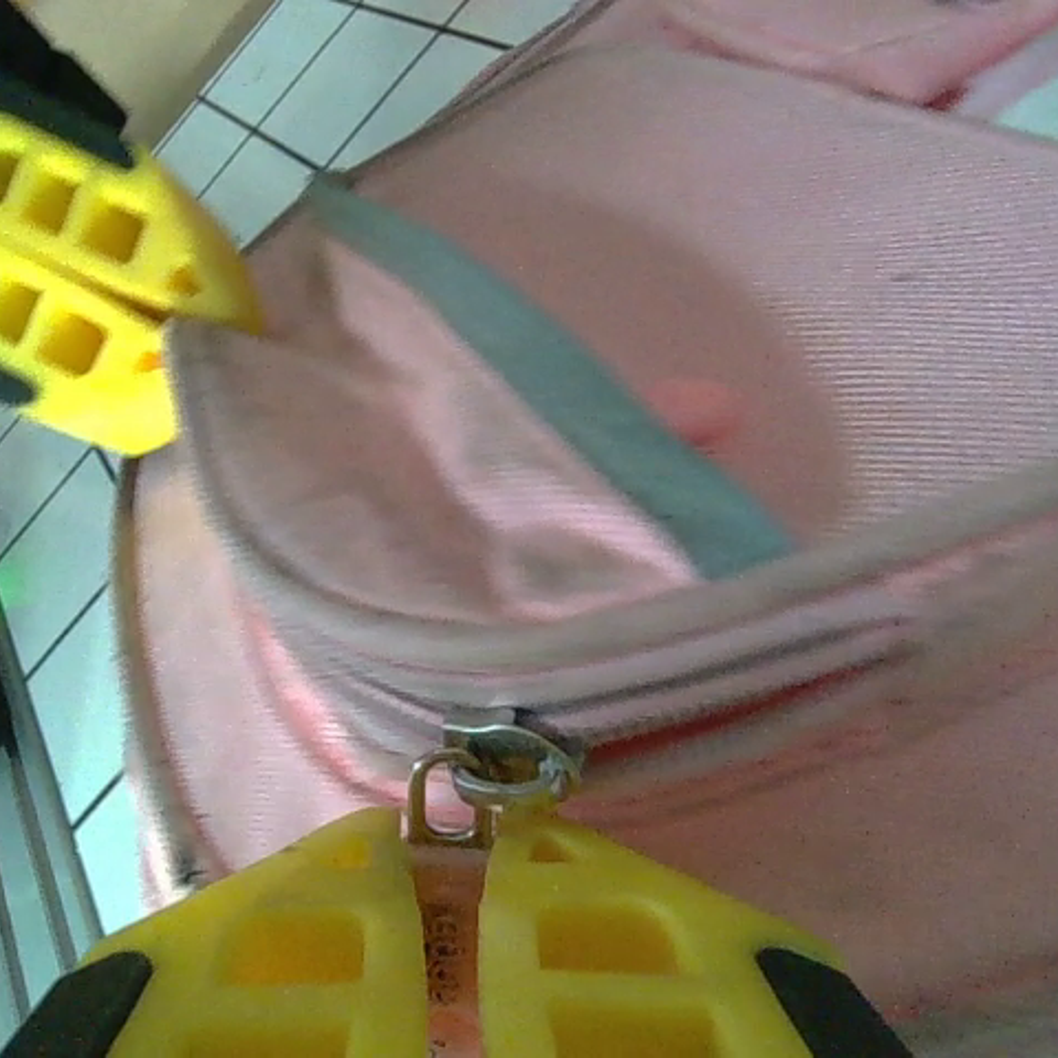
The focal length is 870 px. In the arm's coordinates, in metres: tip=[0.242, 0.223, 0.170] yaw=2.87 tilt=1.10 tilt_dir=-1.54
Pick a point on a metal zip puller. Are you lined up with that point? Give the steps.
Metal zip puller: pixel (510, 765)
Going straight down, the gripper lands at: (785, 971)
Gap right in the image ≈ 0.008 m (measured in the arm's xy plane; from this camera angle, the point appears left of the landing spot)
Gap up in the image ≈ 0.009 m
Image right, in the arm's axes = (cos(yaw), sin(yaw)) = (cos(2.87), sin(2.87)) = (-0.963, 0.268)
Image up, in the arm's axes = (-sin(yaw), cos(yaw)) = (-0.268, -0.963)
Move = gap right × image right + gap up × image up = 0.008 × (-0.963, 0.268) + 0.009 × (-0.268, -0.963) = (-0.010, -0.007) m
Goal = tip + move = (0.242, 0.223) + (-0.010, -0.007) = (0.232, 0.216) m
Distance to move = √((-0.010)² + (-0.007)²) = 0.012 m
Lined up (within 0.02 m)? 0.012 < 0.02, so yes
